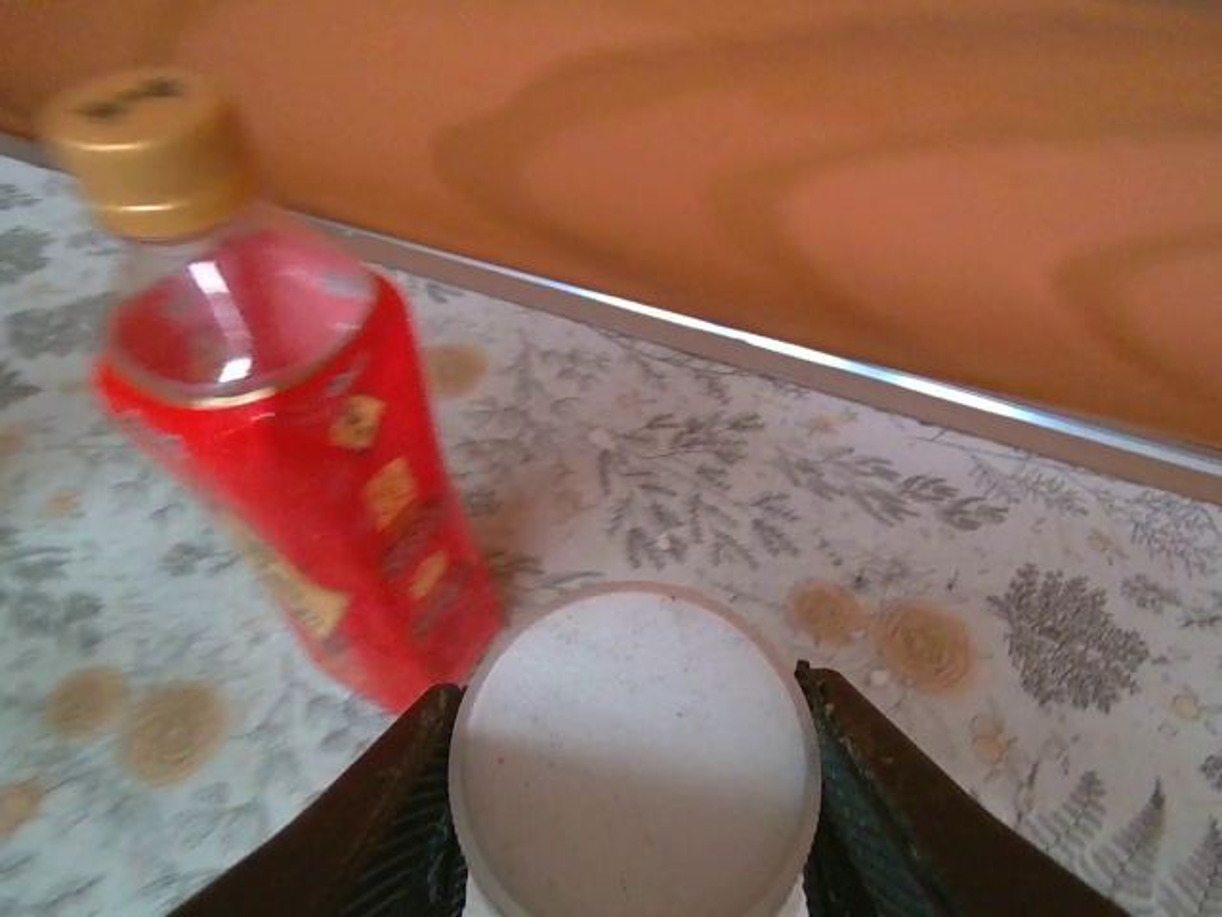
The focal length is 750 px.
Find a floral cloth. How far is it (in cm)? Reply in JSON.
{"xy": [1020, 602], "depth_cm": 30.7}
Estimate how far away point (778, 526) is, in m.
0.33
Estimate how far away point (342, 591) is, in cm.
20.2
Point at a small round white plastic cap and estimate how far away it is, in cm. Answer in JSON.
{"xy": [634, 759], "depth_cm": 7.5}
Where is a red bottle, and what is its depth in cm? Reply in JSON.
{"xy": [260, 362], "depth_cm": 14.8}
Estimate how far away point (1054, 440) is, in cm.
36.4
